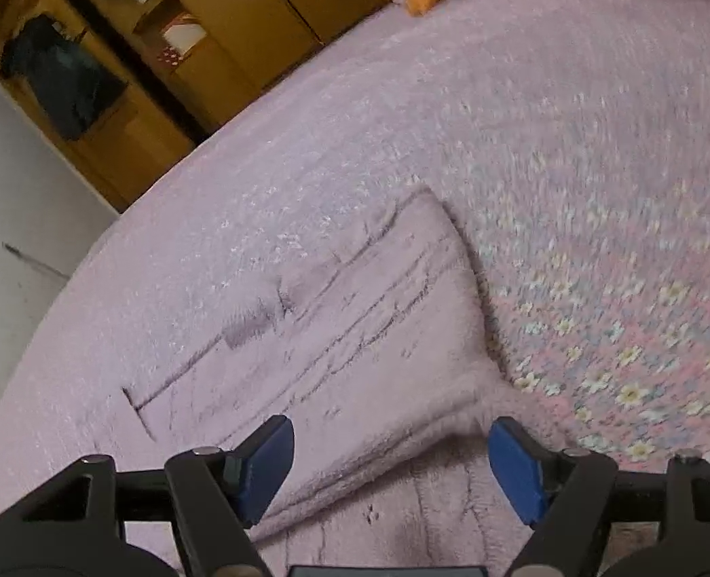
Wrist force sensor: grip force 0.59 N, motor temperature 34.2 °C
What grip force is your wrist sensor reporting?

My wrist sensor is reporting a grip force of 0.59 N.

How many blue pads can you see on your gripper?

Two blue pads

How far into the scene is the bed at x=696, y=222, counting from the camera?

19.2cm

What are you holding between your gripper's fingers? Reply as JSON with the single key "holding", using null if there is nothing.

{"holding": null}

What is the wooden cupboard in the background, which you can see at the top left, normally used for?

It is normally used for storing clothes and other belongings.

